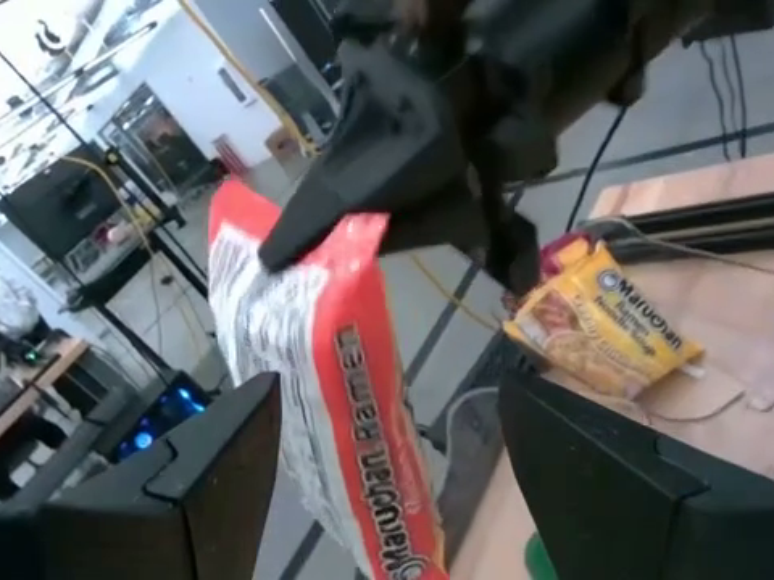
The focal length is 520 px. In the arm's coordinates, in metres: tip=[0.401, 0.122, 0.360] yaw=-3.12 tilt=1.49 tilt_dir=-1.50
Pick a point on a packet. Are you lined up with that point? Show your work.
Packet: pixel (334, 401)
Going straight down, the gripper lands: below the picture
Offset right in the picture ~ -0.020 m
Offset up in the picture ~ 0.024 m
Picture right, in the arm's axes = (cos(yaw), sin(yaw)) = (cos(-3.12), sin(-3.12)) = (-1.000, -0.022)
Picture up, in the arm's axes = (-sin(yaw), cos(yaw)) = (0.022, -1.000)
Move = offset right * picture right + offset up * picture up = -0.020 * (-1.000, -0.022) + 0.024 * (0.022, -1.000) = (0.021, -0.024) m
Target = tip + move = (0.401, 0.122) + (0.021, -0.024) = (0.422, 0.098) m
Distance to move = sqrt(0.021**2 + (-0.024)**2) = 0.032 m
Lined up (within 0.02 m)? 0.032 >= 0.02, so no
